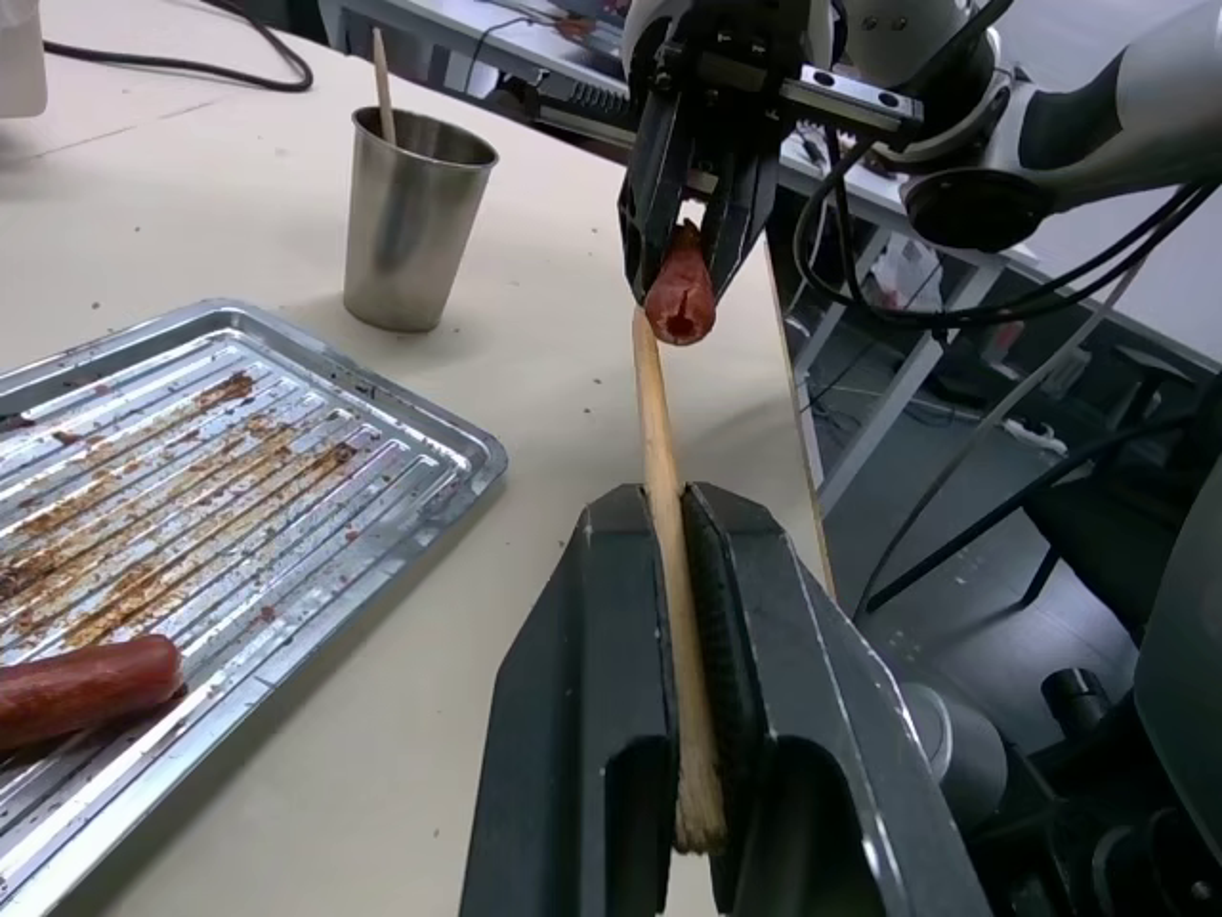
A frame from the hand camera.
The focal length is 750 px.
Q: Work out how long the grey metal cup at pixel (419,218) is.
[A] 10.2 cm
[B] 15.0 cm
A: [A] 10.2 cm
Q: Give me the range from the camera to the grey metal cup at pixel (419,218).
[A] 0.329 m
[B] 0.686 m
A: [A] 0.329 m
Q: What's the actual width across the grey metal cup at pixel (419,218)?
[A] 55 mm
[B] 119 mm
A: [A] 55 mm
